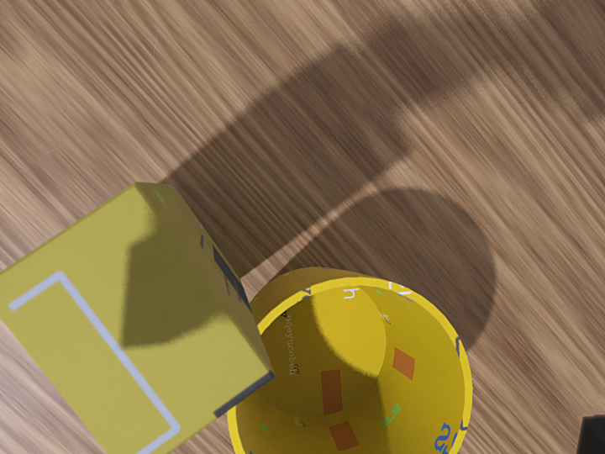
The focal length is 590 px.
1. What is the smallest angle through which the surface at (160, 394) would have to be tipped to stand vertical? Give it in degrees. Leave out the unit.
90
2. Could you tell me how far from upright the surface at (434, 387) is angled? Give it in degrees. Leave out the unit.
5
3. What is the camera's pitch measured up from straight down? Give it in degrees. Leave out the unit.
10
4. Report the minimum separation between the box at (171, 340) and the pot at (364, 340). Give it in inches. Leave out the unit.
0.2
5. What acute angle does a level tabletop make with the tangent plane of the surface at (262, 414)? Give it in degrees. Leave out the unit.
84
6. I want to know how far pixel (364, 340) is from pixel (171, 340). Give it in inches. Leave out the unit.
7.9
